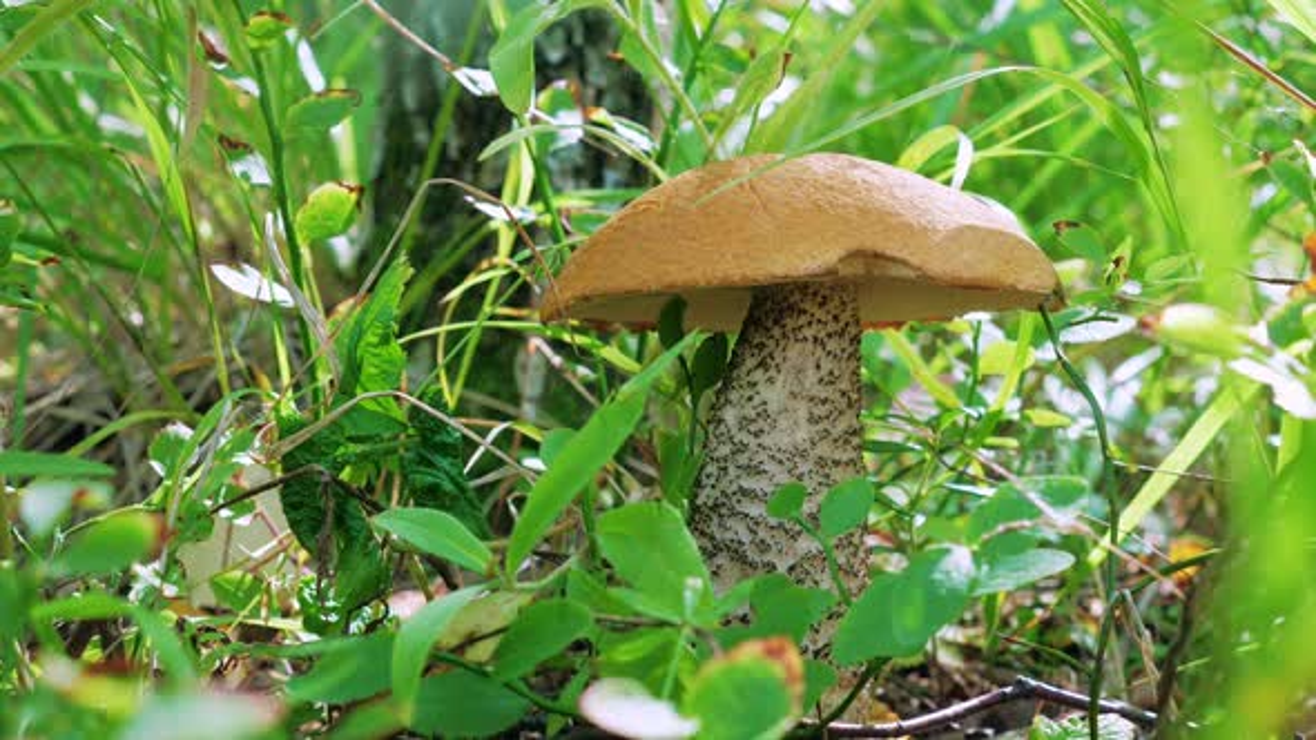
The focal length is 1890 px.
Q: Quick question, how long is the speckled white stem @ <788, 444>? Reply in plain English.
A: Roughly 0.108 meters at its longest.
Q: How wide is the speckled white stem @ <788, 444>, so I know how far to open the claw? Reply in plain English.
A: Around 0.039 meters across.
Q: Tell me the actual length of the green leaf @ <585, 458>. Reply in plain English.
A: close to 0.057 meters
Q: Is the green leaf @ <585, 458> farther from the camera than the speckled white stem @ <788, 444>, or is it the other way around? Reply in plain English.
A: The speckled white stem is further.
